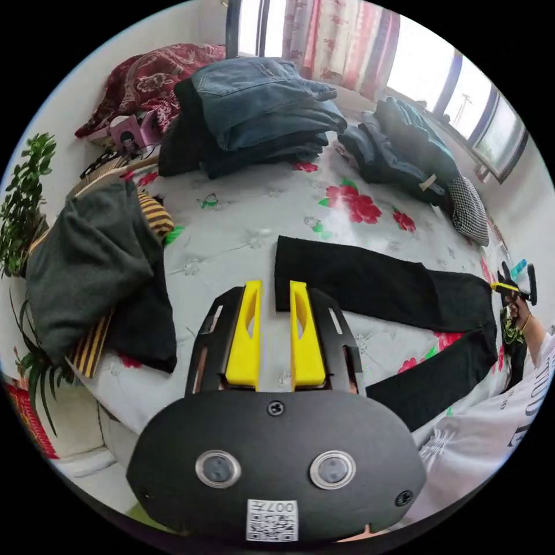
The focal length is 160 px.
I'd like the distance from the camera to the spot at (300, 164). About 36.9 centimeters.
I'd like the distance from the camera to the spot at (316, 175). About 35.3 centimeters.
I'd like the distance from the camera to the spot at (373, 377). About 19.4 centimeters.
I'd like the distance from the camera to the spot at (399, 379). About 18.8 centimeters.
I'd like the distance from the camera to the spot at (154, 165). About 34.7 centimeters.
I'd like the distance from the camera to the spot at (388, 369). About 19.9 centimeters.
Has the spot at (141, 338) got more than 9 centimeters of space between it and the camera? Yes.
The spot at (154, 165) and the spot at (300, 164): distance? About 46.3 centimeters.
